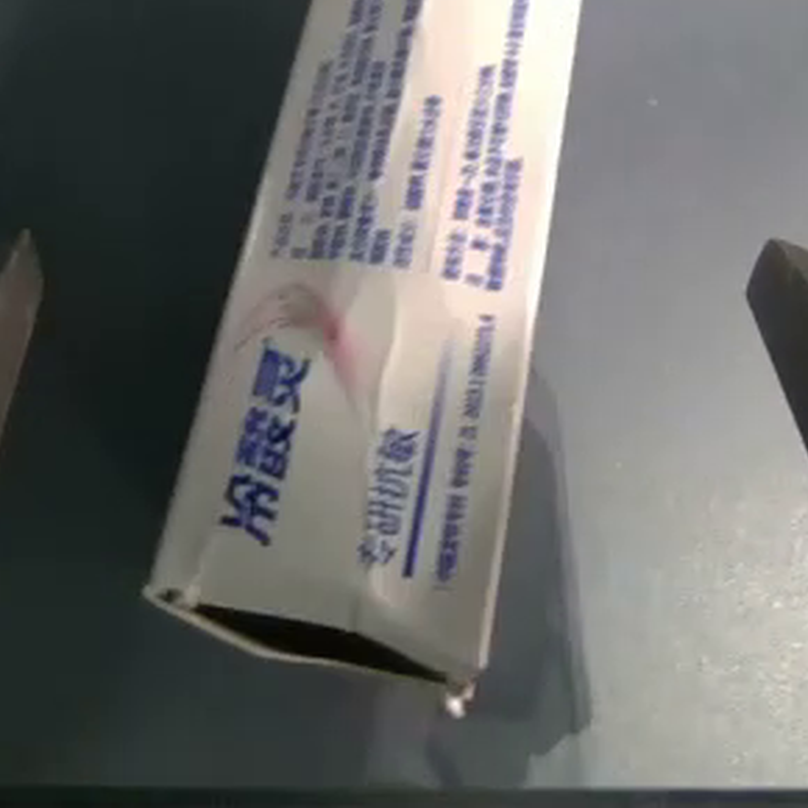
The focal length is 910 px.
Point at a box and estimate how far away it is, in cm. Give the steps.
Location: (408, 224)
Endpoints: (261, 183), (545, 264)
Apparent size = √((545 - 261)² + (264 - 183)²) = 295 px
True size ≈ 4.1 cm
Distance = focal length × true size / apparent size = 910 × 4.1 / 295 = 12.6 cm
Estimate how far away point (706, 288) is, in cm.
17.8
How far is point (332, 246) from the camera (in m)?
0.121
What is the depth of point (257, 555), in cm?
11.1
